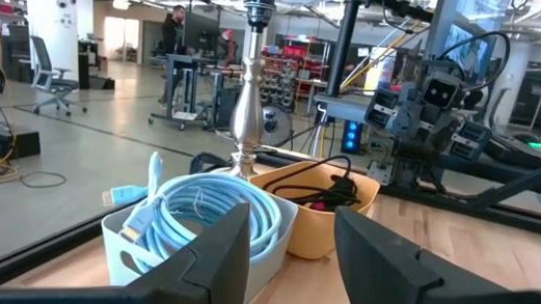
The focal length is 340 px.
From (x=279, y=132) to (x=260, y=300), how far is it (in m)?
3.06

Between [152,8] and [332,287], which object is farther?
[152,8]

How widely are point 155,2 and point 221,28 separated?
4.649 feet

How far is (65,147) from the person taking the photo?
3.03 meters

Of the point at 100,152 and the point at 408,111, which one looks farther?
the point at 100,152

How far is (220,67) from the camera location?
11.971 feet

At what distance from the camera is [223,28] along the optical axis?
4.01 meters

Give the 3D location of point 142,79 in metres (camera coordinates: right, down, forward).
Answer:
(-1.944, -1.103, 5.087)

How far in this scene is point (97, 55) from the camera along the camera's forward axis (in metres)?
4.83

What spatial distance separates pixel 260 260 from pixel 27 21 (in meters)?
4.48

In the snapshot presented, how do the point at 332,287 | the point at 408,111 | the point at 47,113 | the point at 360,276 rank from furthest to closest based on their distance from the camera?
the point at 47,113 > the point at 408,111 > the point at 332,287 > the point at 360,276

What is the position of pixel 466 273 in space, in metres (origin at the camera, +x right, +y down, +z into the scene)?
(0.037, 0.023, 0.064)

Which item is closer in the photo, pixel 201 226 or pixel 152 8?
pixel 201 226

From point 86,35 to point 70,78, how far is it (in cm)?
117.8

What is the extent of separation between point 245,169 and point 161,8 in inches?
199.87

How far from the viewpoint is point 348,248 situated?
0.09 metres

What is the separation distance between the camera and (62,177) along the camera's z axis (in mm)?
2487

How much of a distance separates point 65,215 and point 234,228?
2.34m

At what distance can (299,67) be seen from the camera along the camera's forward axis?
4275 mm

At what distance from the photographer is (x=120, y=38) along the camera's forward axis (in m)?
5.03

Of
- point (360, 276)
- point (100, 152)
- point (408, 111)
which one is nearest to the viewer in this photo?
point (360, 276)

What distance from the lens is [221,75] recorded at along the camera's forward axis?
11.873 feet

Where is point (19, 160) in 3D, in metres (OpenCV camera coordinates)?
(-2.071, 0.068, 2.695)
